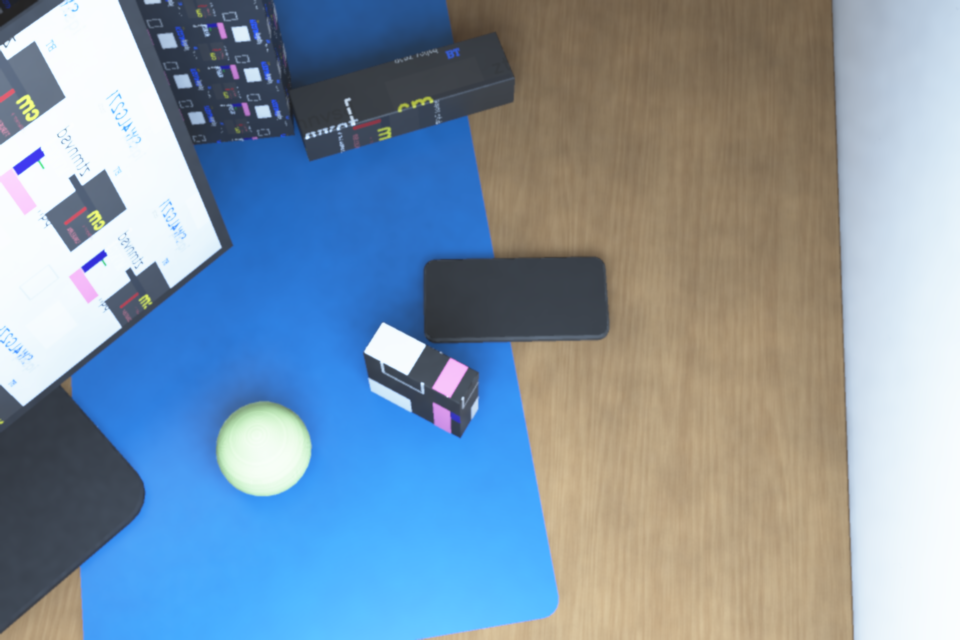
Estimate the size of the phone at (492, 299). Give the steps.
Real span: about 14.0 cm
Edge pixels: (424, 301), (607, 298)
Span in the image = sqrt((607 - 424)^2 + (301 - 298)^2) = 183 px
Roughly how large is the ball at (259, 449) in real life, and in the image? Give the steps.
Real span: about 6.4 cm
Edge pixels: (216, 449), (310, 449)
Span in the image = 310 - 216 = 94 px
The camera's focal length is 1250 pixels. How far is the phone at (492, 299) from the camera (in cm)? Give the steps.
Depth = focal length * real span / span in the image = 1250 * 14.0 / 183 = 95.6 cm
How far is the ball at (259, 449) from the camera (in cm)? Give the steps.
Depth = focal length * real span / span in the image = 1250 * 6.4 / 94 = 85.1 cm
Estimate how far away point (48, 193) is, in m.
0.691
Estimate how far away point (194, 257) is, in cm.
86.5
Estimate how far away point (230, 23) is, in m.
0.876
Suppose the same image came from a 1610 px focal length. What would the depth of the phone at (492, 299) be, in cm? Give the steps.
Depth = focal length * real span / span in the image = 1610 * 14.0 / 183 = 123.2 cm
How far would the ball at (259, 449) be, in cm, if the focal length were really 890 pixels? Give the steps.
Depth = focal length * real span / span in the image = 890 * 6.4 / 94 = 60.6 cm
